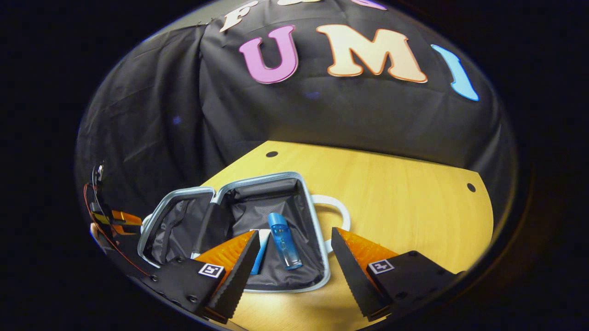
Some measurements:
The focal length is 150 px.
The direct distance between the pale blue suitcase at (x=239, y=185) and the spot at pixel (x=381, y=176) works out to 421 mm.
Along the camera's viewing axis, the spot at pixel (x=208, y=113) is 708 mm out.
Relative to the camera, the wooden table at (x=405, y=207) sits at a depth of 286 mm.
